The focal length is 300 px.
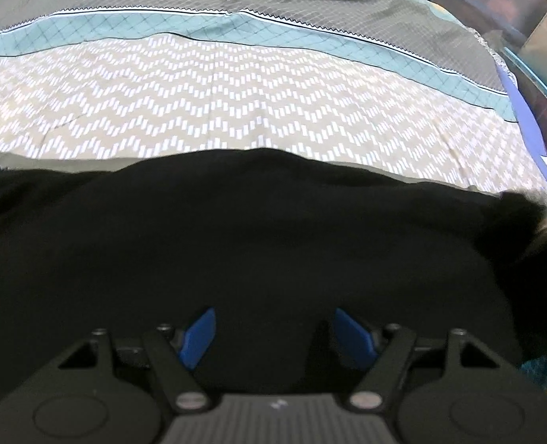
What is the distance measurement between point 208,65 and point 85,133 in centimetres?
18.8

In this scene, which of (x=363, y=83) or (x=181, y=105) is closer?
(x=181, y=105)

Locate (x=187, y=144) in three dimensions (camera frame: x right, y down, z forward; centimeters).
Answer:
(-8.0, -7.3, 26.2)

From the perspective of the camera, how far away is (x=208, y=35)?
1.294 feet

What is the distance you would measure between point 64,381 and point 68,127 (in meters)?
0.285

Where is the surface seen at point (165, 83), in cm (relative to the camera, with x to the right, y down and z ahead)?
(-12.9, -16.8, 31.2)

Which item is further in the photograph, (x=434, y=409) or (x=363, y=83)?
(x=363, y=83)

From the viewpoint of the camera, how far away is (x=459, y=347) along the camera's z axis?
74mm

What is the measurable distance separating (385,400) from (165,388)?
0.171ft

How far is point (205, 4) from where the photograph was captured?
1.405 ft

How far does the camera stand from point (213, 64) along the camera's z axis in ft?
1.158

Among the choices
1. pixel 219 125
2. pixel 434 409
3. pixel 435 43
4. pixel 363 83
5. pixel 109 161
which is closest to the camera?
pixel 434 409

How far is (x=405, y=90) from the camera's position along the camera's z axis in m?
0.434

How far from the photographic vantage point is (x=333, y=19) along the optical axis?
1.578 ft

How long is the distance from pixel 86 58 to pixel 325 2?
46.7 cm

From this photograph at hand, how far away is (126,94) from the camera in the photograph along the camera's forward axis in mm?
289

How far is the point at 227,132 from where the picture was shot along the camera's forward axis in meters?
0.281

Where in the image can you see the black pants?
(231,248)

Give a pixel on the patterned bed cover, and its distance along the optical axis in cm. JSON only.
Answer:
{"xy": [231, 98], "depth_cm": 31.4}

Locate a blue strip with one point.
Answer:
[528, 129]
